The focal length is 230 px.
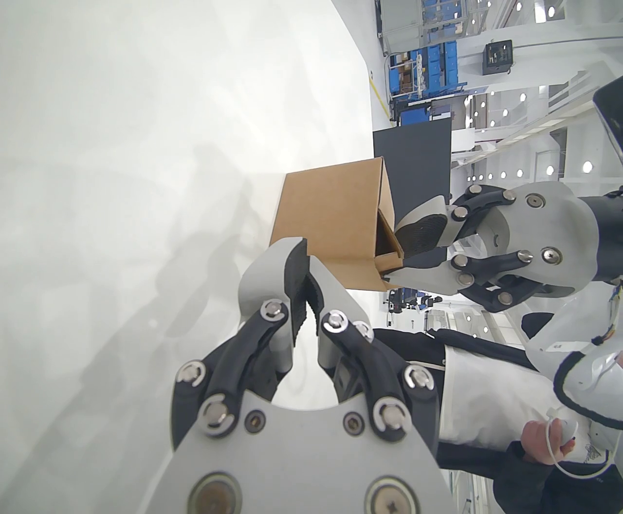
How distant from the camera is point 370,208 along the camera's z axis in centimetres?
16.0

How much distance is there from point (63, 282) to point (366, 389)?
10.8 cm

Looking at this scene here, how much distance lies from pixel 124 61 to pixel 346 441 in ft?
0.523

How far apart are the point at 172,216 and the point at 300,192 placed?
104 millimetres

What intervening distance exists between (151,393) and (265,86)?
0.218 metres

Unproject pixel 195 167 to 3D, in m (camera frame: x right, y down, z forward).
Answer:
(-0.060, -0.051, 0.126)

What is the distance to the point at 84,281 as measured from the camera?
82mm

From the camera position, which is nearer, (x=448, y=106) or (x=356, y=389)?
(x=356, y=389)

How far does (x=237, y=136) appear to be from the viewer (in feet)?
0.508

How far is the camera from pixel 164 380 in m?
0.110

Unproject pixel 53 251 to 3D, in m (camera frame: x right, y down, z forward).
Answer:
(-0.086, -0.003, 0.074)

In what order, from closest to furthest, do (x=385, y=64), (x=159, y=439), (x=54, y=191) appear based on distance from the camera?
(x=54, y=191) < (x=159, y=439) < (x=385, y=64)

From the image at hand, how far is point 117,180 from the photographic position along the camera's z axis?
0.302 feet

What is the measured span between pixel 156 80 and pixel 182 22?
0.043 metres

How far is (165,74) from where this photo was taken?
0.108 meters

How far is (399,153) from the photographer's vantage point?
39.44 inches

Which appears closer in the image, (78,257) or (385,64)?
(78,257)

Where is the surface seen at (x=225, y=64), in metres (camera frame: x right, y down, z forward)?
(-0.050, -0.125, 0.142)

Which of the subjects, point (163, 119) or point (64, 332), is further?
point (163, 119)

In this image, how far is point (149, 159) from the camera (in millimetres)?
104

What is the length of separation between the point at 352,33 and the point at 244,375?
158.51 inches

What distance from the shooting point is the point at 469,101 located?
5.551 meters

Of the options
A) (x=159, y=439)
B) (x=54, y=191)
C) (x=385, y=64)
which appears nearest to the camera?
(x=54, y=191)
